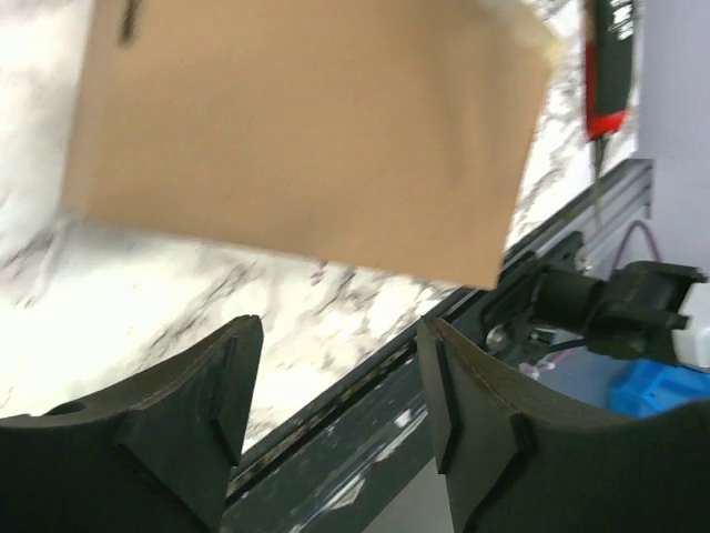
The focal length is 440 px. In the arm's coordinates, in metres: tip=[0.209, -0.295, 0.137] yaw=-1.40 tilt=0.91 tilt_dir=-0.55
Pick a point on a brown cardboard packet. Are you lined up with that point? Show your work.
Brown cardboard packet: pixel (336, 130)
Going straight down, the gripper lands at: (203, 267)
Gap right in the image: about 0.041 m
Gap up in the image: about 0.070 m
Image right, in the arm's axes = (cos(yaw), sin(yaw)) = (cos(-1.40), sin(-1.40)) = (0.170, -0.985)
Image up, in the arm's axes = (-sin(yaw), cos(yaw)) = (0.985, 0.170)
Move = gap right * image right + gap up * image up = 0.041 * (0.170, -0.985) + 0.070 * (0.985, 0.170) = (0.076, -0.028) m
New position = tip + move = (0.209, -0.295) + (0.076, -0.028) = (0.285, -0.323) m
Length of the move = sqrt(0.076^2 + (-0.028)^2) = 0.081 m
Lined up (within 0.02 m)? 0.081 >= 0.02, so no
